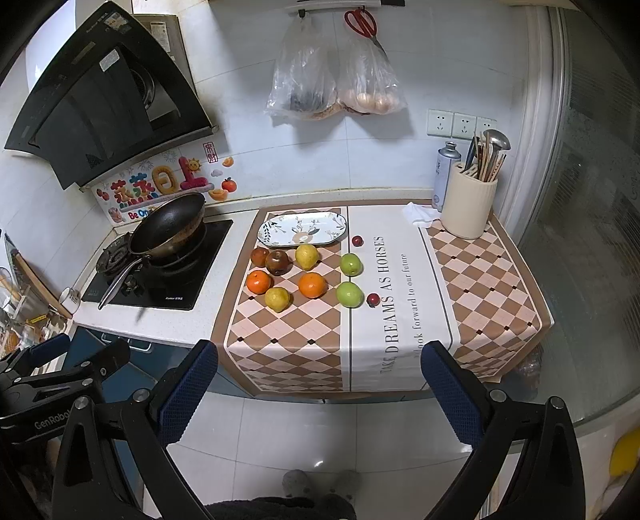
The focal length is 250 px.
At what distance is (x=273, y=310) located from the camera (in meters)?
0.574

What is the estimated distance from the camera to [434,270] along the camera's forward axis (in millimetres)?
601

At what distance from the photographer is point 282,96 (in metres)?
0.495

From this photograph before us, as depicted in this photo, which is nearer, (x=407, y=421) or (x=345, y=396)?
(x=345, y=396)

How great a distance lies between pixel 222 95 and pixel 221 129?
124 mm

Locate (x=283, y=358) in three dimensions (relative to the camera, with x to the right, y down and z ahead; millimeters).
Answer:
(-80, 196, 530)

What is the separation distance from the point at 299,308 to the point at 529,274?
67.0cm

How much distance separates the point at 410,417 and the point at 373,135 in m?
1.202

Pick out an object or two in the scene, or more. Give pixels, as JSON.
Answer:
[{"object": "glass door", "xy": [592, 240]}]

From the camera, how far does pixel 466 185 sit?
55.8 centimetres

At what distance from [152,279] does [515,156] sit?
52.20 inches

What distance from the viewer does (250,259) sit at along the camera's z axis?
2.340 feet

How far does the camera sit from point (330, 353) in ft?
1.651

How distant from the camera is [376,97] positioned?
0.505m

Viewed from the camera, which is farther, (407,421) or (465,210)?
(407,421)

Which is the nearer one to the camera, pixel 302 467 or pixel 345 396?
pixel 345 396

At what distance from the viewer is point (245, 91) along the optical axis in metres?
0.579

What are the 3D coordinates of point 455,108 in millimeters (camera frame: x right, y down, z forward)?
(431, -513, 563)
